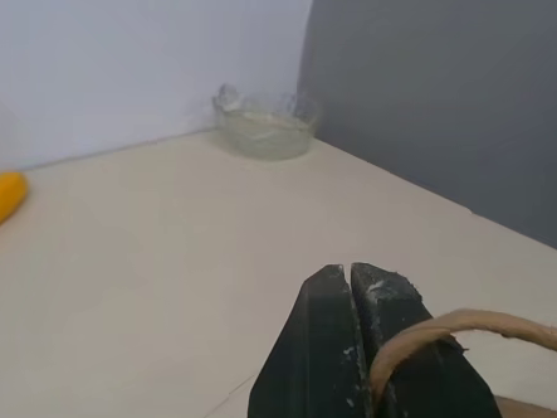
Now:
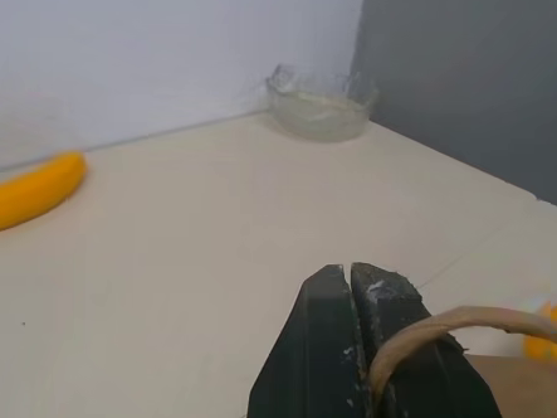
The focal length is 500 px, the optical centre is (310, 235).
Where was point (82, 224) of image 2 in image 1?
[22, 245]
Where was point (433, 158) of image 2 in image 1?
[375, 174]
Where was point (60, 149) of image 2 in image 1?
[0, 168]
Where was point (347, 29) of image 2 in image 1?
[292, 50]
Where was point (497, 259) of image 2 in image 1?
[433, 272]
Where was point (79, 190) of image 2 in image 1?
[20, 211]
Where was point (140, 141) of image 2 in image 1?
[83, 160]
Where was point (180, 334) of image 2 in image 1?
[122, 353]
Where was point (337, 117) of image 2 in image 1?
[282, 136]
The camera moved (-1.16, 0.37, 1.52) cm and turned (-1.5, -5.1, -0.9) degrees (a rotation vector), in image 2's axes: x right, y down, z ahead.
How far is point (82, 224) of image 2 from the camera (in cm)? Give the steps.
Match in image 1: (22, 245)
Lens distortion: small
Corrected for the turn = (22, 245) rotated by (1.5, 5.1, 0.9) degrees = (79, 228)
Parallax in y = 228 - 224 = 4 px, too small to triangulate
Estimated depth ≈ 45.0 cm
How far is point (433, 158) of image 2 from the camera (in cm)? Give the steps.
Match in image 1: (375, 174)
Lens distortion: small
Corrected for the turn = (375, 174) rotated by (1.5, 5.1, 0.9) degrees = (422, 161)
Parallax in x = 422 - 433 = -11 px
Pixels from centre = 422 - 310 = 112 px
Depth = (focal length * move right - pixels from centre * move ahead) / parallax = (500 * (-1.16) - 112 * 1.52) / (-11) = (-580 - 170.24) / (-11) = -750.24 / (-11) = 68.2 cm
